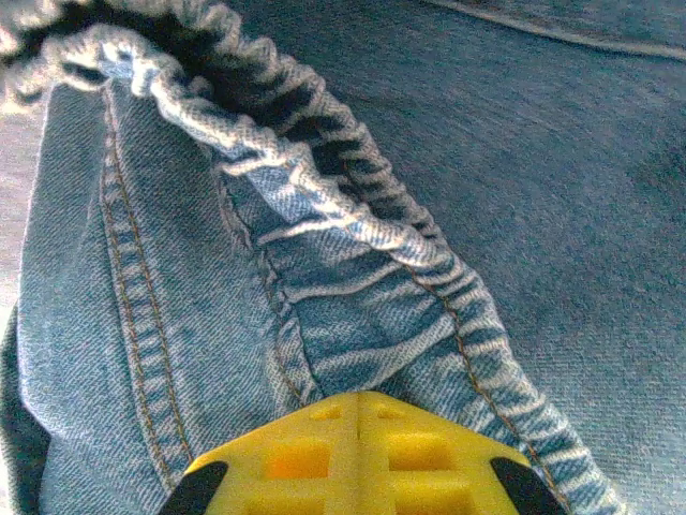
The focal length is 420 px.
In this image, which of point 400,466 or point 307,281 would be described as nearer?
point 400,466

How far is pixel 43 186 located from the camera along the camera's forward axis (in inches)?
4.43

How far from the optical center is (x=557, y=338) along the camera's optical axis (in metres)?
0.113

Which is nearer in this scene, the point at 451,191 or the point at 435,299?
the point at 435,299

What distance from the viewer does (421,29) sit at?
0.412 feet

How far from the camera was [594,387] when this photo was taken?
11.1cm

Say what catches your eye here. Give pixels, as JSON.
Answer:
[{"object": "stretchy waistband", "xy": [322, 204]}]

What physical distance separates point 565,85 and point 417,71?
45mm

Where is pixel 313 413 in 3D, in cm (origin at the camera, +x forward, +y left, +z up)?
(8.0, 0.7, -3.0)

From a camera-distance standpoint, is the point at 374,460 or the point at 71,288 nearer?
the point at 374,460

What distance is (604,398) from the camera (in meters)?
0.110

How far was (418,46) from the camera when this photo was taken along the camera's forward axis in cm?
12.5

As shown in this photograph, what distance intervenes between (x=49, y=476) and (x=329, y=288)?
85 millimetres

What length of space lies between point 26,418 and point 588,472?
0.136m

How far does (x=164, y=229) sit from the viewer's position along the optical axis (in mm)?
102

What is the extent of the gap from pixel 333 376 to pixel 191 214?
0.171 feet

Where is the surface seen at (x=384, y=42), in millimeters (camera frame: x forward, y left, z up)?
(125, -11, 64)

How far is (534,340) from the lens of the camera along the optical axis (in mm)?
113
